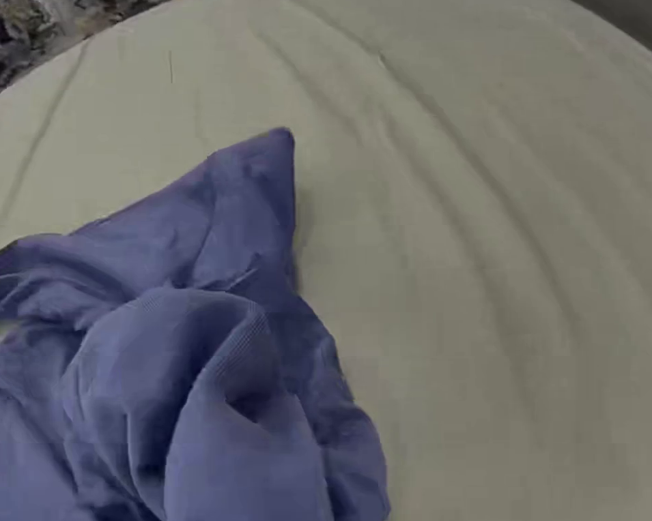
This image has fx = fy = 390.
The z-distance from the camera to the surface at <40, 120> is 497mm.
Between the surface at <40, 120> and the surface at <450, 228>, the distance is 622mm.
As the crow flies, the surface at <19, 56> to the surface at <338, 154> is 4983mm.
Taking depth into account, the surface at <18, 53> and the surface at <450, 55> are 4939mm apart.
The z-distance from the camera to the surface at <18, 53> is 3120mm.
The camera is separated from the surface at <59, 117> by 474mm.
